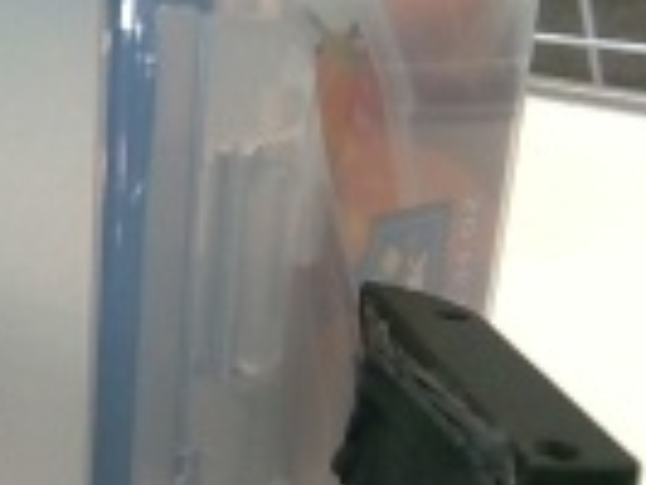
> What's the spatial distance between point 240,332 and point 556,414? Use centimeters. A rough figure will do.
~3 cm
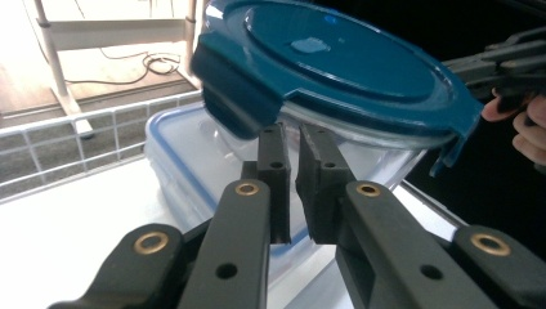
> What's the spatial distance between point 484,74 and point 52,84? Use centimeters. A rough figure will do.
~185 cm
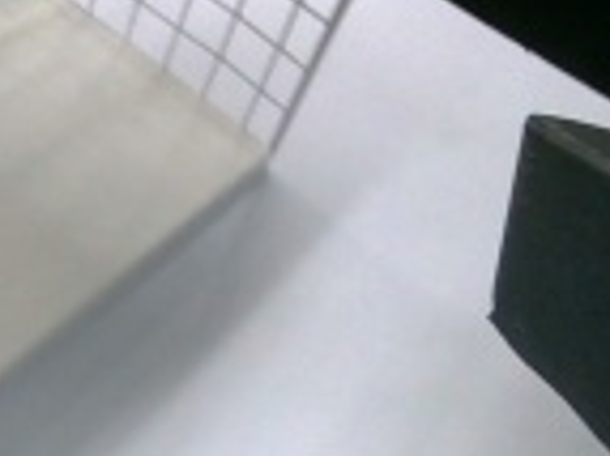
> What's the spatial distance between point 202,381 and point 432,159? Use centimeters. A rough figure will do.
~20 cm
